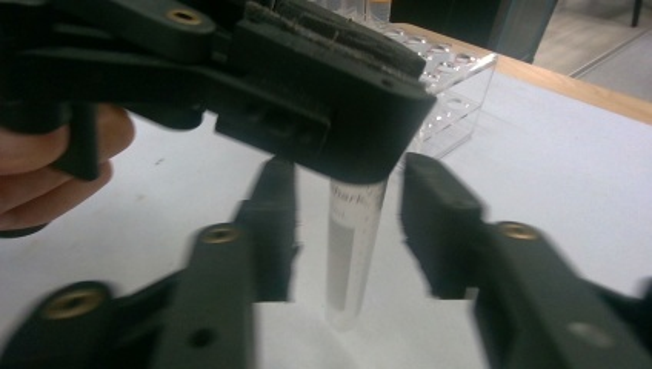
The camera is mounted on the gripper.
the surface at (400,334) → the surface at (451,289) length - 4 in.
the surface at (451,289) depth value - 3 in.
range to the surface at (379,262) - 8 in.
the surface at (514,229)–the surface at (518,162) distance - 9 in.
